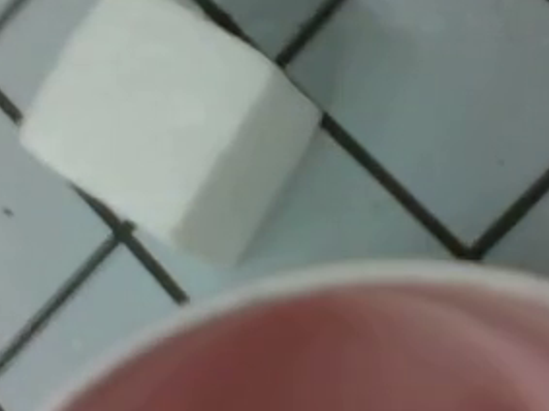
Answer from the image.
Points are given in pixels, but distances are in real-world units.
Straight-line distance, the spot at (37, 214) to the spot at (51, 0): 4.7 centimetres.
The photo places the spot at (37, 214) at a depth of 24.8 centimetres.
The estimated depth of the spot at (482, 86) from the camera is 23.2 centimetres.
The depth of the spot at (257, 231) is 23.3 centimetres.
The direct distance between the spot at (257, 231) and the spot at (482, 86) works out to 5.2 centimetres.
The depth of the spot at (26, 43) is 25.6 centimetres.
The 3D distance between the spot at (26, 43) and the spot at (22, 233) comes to 4.2 centimetres.
